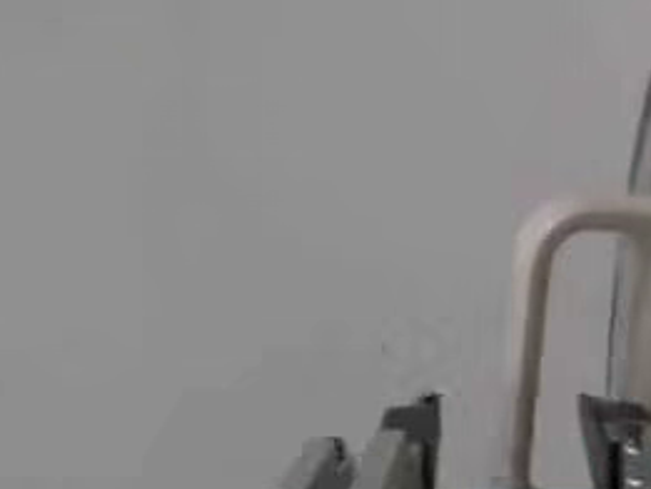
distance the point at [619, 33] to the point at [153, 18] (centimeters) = 29.2
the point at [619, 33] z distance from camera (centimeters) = 49.9
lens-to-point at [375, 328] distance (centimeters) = 52.3
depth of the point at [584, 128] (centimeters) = 50.2
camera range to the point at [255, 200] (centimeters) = 52.7
